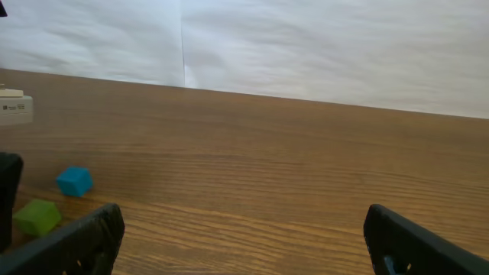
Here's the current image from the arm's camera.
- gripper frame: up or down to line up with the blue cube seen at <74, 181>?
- In the gripper's frame, the vertical direction toward the blue cube seen at <74, 181> is down.
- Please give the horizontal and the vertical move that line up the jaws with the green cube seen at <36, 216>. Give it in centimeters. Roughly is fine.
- The horizontal and vertical correction to target the green cube seen at <36, 216> is 22 centimeters left and 12 centimeters down.
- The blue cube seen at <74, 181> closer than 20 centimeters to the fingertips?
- Nope.
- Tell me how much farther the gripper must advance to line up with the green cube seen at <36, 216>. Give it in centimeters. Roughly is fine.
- Moving straight along its axis, the tool tip reaches the level of the green cube seen at <36, 216> after 11 centimeters.
